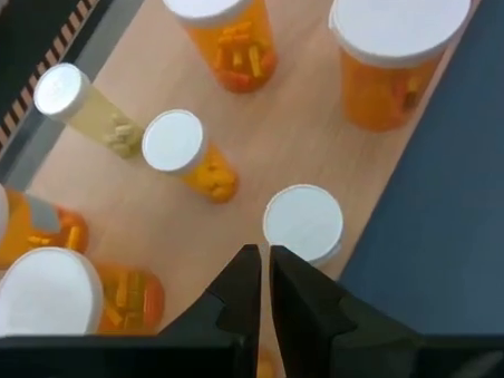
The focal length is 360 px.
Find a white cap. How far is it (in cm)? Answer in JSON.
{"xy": [302, 221], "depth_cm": 12.4}
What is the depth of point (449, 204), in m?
0.20
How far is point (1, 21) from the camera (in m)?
1.66
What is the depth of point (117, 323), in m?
0.15
